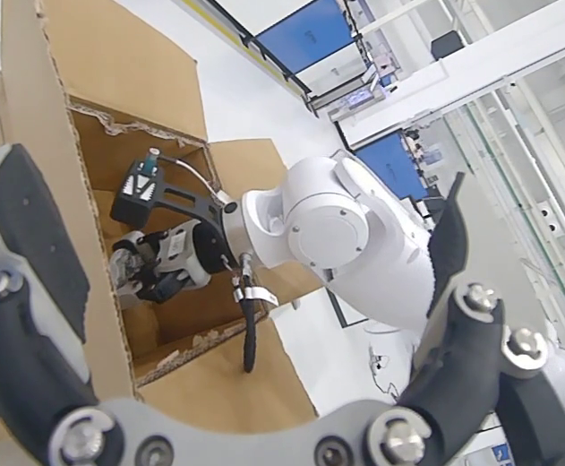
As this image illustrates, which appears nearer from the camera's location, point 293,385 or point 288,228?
point 288,228

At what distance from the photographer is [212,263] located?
1.435 feet

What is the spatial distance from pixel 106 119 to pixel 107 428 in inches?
14.89

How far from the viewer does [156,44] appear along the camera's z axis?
46.9cm

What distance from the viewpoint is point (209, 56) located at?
285.0 cm

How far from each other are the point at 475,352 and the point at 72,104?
0.366 meters

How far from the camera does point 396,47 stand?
582.8cm

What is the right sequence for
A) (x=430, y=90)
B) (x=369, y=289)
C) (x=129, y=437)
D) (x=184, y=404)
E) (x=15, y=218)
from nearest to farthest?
(x=129, y=437) < (x=15, y=218) < (x=184, y=404) < (x=369, y=289) < (x=430, y=90)

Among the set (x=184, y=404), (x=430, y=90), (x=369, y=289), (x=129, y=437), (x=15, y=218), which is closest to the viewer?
(x=129, y=437)

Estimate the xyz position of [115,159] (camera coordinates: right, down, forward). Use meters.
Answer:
(-0.195, -0.083, 0.479)

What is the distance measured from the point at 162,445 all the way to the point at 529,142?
23.568 feet

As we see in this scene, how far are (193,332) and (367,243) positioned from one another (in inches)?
10.30

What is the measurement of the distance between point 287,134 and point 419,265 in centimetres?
373.7

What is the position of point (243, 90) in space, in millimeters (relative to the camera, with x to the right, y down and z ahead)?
(-298, -1135, 3313)

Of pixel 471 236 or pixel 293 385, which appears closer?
pixel 471 236

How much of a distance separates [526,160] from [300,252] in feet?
22.724

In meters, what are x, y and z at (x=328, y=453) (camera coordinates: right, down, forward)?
(0.007, 0.032, 0.069)

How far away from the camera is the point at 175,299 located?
1.823ft

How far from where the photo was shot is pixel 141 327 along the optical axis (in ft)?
1.800

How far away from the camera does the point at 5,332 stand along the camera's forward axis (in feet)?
0.239

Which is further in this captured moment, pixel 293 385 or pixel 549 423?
pixel 293 385

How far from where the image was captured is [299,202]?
395mm

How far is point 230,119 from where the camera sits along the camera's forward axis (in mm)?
2840
